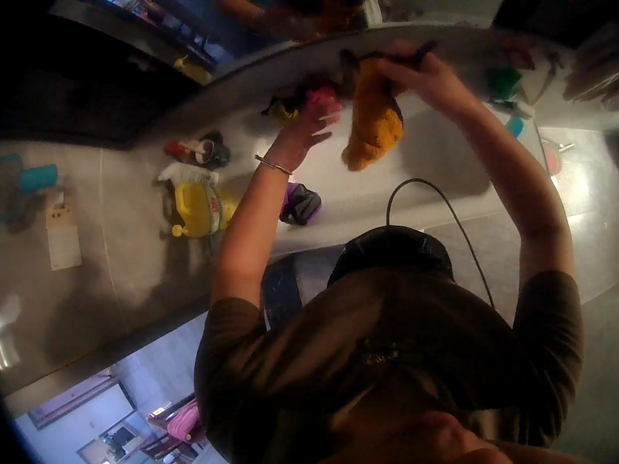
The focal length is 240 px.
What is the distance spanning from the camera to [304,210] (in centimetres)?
70.3

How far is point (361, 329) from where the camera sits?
0.24 m

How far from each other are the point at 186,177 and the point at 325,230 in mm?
443

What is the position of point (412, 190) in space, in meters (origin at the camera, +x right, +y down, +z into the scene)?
(0.302, -0.124, 0.651)

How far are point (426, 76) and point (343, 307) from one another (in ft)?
0.93

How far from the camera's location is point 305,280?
58.49 inches

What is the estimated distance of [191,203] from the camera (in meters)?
0.57

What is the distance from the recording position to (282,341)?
235 mm

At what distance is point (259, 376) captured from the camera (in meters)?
0.19

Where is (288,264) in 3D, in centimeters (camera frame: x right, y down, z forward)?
(-13.7, 21.0, 151.2)

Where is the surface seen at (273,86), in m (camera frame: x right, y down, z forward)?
(-0.109, -0.409, 0.578)

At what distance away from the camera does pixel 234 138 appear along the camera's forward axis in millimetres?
736

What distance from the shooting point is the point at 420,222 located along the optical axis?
58.8cm

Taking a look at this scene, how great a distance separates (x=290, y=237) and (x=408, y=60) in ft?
1.88

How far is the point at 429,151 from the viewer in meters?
0.66
